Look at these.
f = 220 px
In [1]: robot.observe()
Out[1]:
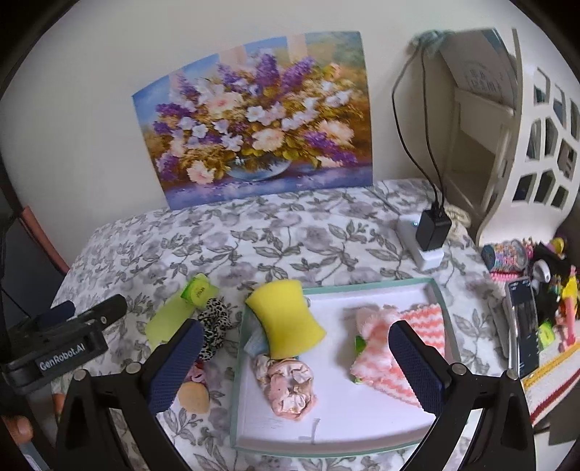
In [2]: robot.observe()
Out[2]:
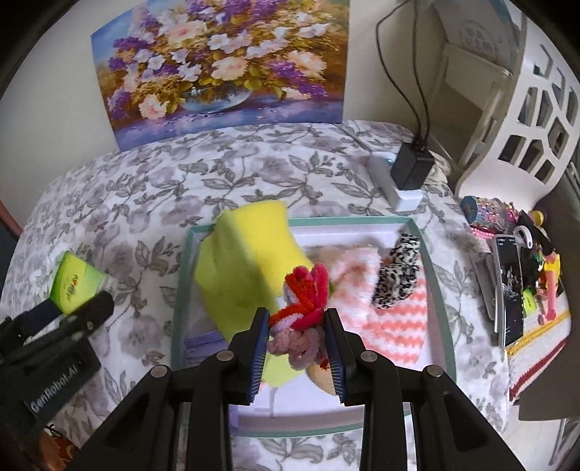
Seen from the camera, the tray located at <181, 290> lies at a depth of 8.8 inches.
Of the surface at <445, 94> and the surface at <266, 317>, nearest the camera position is the surface at <266, 317>.
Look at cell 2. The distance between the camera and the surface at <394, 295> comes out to 7.0 inches.
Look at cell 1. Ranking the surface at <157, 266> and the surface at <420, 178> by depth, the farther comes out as the surface at <420, 178>.
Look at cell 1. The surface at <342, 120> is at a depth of 16.7 inches.
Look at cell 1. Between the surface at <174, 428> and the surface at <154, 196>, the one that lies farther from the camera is the surface at <154, 196>.
